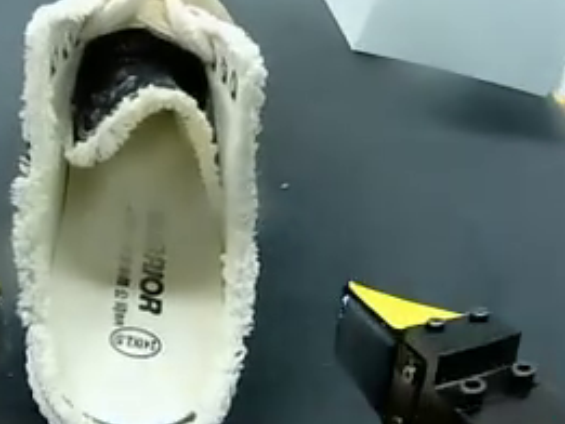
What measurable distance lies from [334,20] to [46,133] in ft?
1.126

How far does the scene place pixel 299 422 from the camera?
17.9 cm

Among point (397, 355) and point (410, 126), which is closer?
point (397, 355)

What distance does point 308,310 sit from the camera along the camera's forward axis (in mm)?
213

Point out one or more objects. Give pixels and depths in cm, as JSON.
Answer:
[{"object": "insole", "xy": [130, 269], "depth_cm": 16.8}]

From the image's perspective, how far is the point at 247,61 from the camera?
0.451ft

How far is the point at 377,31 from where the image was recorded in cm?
36.4

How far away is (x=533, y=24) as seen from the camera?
1.259 feet

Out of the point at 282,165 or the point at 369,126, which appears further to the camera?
the point at 369,126

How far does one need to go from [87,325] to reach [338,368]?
4.43 inches

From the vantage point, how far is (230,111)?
14.6 cm

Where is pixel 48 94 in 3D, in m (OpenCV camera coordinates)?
(-0.068, -0.034, 0.118)

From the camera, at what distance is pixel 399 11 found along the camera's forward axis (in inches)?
13.80

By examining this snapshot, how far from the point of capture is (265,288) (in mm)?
212

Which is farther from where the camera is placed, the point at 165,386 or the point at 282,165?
the point at 282,165

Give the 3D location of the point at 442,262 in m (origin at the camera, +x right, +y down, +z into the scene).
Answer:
(0.097, 0.033, 0.263)

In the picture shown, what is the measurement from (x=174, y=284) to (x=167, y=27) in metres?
0.115

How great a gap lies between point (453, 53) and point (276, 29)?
0.178 meters
